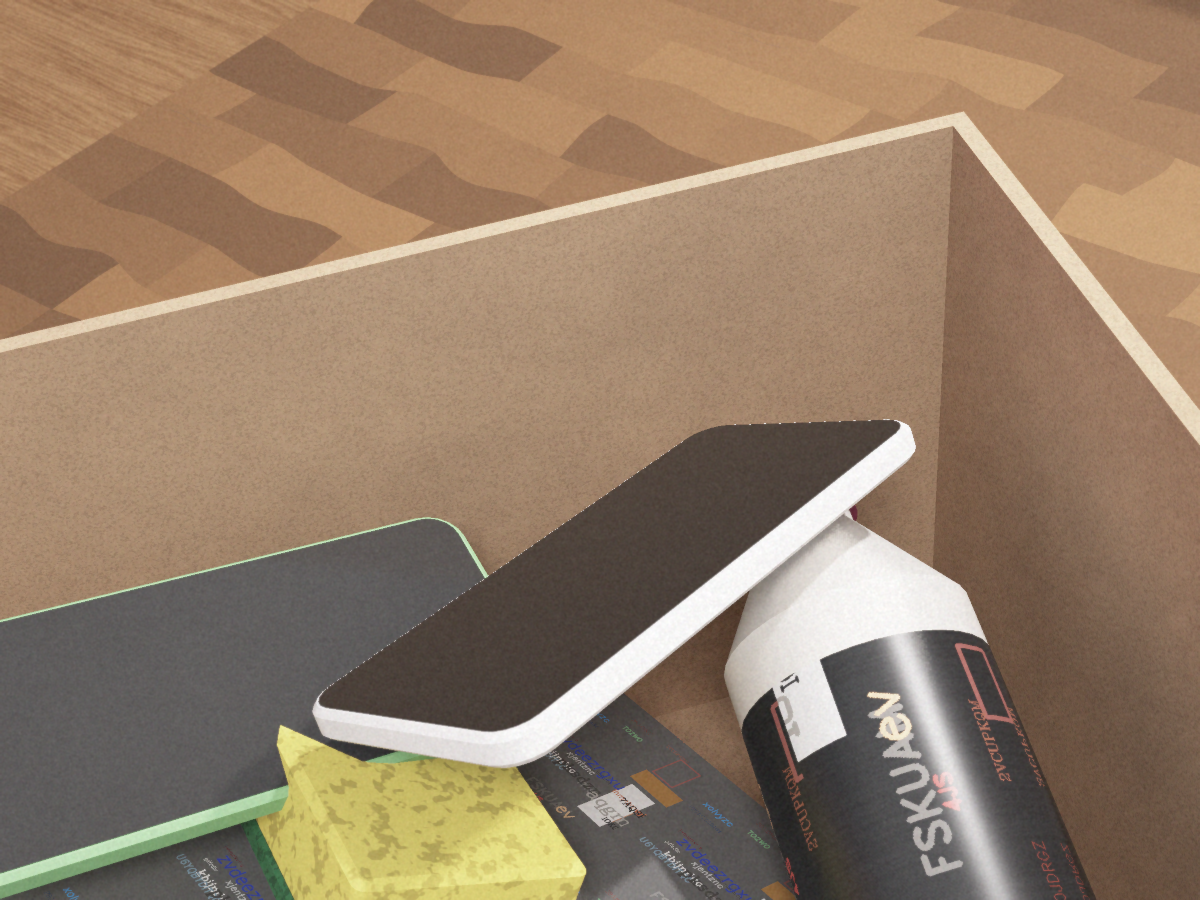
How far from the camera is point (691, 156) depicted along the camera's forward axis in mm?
866

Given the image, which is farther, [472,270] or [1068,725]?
[1068,725]

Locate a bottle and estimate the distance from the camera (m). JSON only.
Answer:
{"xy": [890, 734], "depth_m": 0.407}

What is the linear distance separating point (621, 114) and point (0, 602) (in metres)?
0.486

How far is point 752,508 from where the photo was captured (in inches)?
16.55

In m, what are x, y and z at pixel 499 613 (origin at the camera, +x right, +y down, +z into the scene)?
(-0.023, 0.038, 0.410)

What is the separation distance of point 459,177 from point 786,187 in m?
0.417

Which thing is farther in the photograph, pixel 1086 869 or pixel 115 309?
pixel 115 309

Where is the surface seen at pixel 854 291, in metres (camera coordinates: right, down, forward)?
(0.074, -0.046, 0.510)

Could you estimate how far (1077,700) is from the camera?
0.496m

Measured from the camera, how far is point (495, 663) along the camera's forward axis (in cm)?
38.3

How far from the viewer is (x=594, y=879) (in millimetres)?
453

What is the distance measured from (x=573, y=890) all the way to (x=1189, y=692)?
15.4 cm

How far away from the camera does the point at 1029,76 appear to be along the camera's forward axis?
88.8cm

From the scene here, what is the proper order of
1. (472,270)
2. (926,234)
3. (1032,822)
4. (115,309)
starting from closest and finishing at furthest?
(1032,822) → (472,270) → (926,234) → (115,309)

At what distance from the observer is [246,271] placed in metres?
0.834

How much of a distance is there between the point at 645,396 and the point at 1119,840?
183mm

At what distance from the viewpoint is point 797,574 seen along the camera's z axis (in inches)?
17.33
